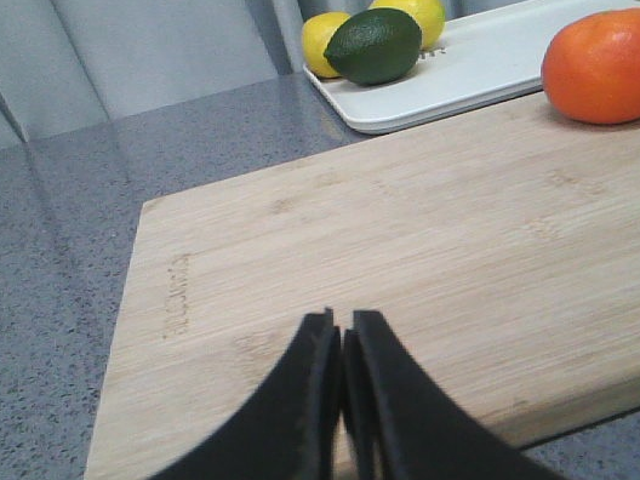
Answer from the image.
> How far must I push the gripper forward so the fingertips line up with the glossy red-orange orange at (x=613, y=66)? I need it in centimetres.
Approx. 20.5 cm
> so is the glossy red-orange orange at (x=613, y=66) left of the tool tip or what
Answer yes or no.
No
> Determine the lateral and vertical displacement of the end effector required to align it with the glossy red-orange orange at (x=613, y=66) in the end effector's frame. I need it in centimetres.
Right: 13.8 cm, up: 3.6 cm
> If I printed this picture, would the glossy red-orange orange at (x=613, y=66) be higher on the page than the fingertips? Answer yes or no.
Yes
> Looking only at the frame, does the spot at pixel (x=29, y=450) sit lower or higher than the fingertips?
Lower
